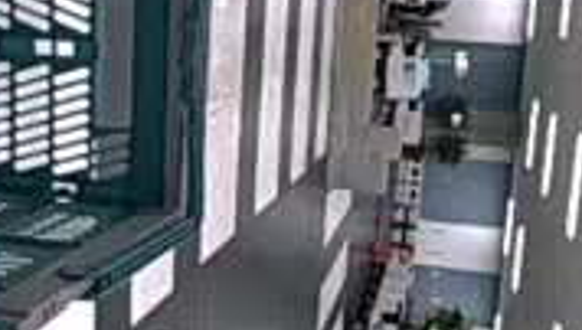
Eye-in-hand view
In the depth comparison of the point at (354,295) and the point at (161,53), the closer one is the point at (161,53).
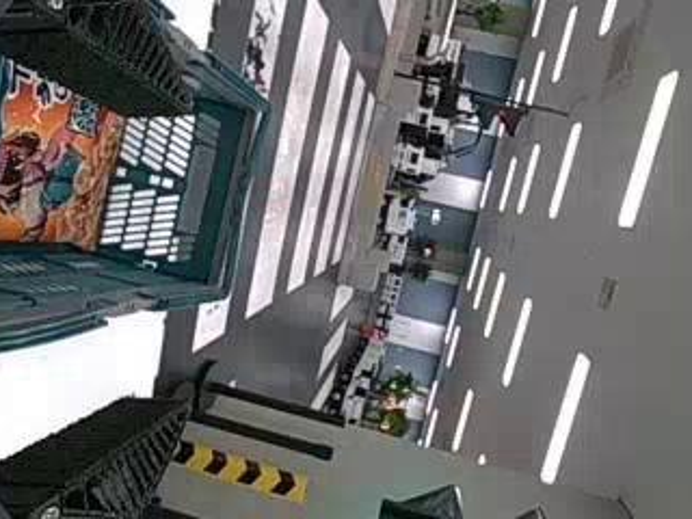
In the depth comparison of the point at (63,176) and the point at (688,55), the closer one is the point at (63,176).
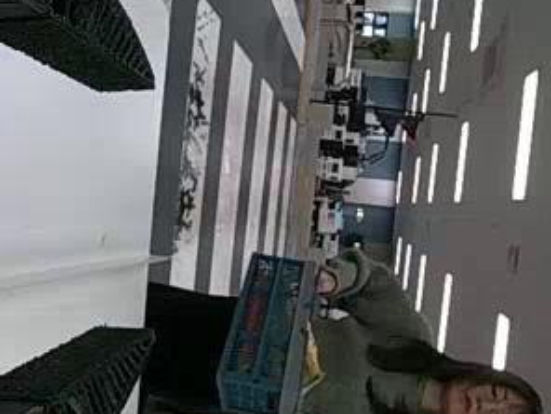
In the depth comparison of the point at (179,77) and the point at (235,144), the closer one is the point at (179,77).
